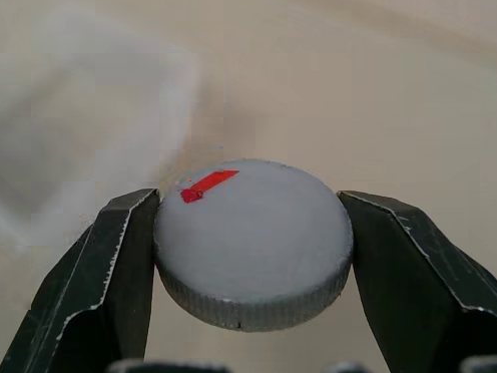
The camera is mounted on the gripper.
width across the grey lid = 4 cm
distance from camera to the grey lid = 8 cm
